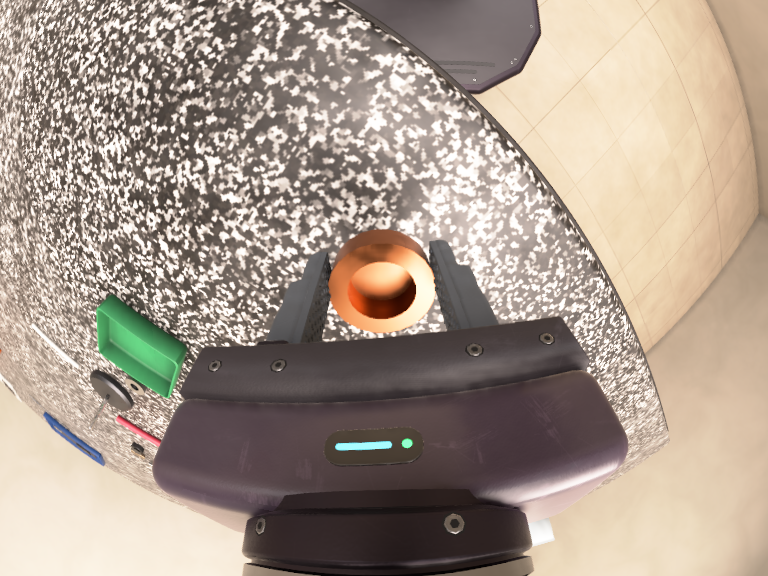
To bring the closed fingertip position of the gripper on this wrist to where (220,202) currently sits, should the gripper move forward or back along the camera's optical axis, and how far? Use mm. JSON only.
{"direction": "forward", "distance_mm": 35}

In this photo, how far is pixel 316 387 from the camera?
2.59 inches

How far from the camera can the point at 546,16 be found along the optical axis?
604mm

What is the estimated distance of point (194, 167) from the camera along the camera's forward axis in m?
0.181

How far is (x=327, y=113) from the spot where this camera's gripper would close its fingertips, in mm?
106

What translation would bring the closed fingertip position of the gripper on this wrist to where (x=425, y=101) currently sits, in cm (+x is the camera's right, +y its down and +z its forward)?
(2.9, -10.7, 0.3)

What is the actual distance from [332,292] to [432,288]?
0.052 meters

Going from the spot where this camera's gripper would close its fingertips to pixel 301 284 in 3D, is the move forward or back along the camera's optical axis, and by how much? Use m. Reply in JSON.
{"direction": "back", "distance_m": 0.034}

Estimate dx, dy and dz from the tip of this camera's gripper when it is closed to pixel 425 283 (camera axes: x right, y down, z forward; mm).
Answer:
(24, 12, -12)

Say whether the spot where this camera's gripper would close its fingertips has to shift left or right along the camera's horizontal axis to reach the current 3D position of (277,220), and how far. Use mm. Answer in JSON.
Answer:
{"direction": "left", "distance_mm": 78}

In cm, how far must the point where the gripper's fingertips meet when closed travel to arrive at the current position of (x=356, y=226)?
6.3

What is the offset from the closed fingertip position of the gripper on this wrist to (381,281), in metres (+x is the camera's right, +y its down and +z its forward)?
(0.001, 0.011, 0.008)

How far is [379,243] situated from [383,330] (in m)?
0.054

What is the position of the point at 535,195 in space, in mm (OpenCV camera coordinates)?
(118, -72, 202)

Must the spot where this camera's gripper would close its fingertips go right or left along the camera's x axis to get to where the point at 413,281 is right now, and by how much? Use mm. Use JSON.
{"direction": "right", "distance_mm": 19}

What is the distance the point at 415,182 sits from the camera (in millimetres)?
198

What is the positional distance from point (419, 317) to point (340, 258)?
5.5 cm

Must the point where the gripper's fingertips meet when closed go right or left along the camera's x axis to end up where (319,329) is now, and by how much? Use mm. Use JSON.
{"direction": "left", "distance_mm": 25}

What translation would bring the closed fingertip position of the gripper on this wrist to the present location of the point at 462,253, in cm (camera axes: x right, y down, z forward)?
(6.5, -1.3, 6.6)

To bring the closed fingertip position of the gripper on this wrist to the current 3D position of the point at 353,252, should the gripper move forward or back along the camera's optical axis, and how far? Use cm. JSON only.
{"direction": "back", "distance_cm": 2.3}
